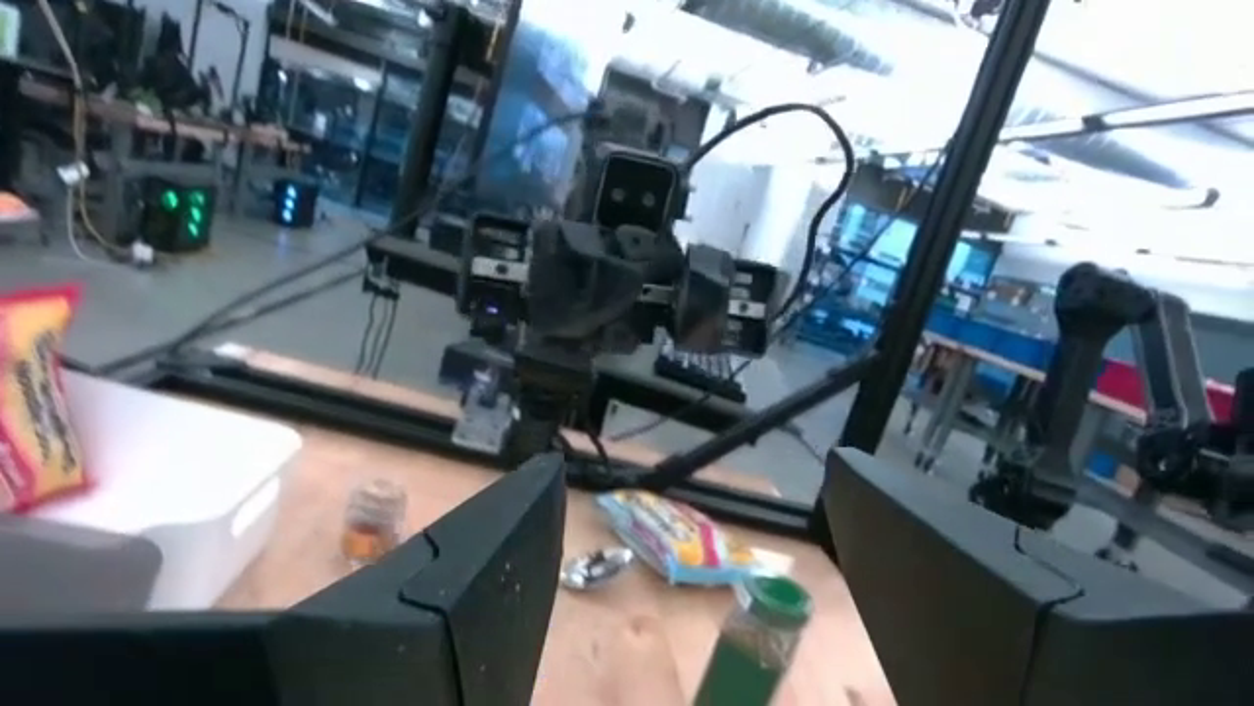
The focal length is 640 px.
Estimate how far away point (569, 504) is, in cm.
64.9
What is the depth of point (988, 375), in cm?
450.9
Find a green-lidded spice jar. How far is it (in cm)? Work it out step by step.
Location: (759, 638)
Endpoints: (719, 633), (791, 660)
Apparent span = √((791 - 719)² + (660 - 633)²) = 77 px
Real span ≈ 4.4 cm
Depth = focal length × real span / apparent span = 640 × 4.4 / 77 = 36.6 cm
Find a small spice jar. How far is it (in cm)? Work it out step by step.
Location: (377, 503)
Endpoints: (345, 519), (403, 530)
Apparent span = √((403 - 345)² + (530 - 519)²) = 59 px
Real span ≈ 4.0 cm
Depth = focal length × real span / apparent span = 640 × 4.0 / 59 = 43.4 cm
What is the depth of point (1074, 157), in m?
4.33
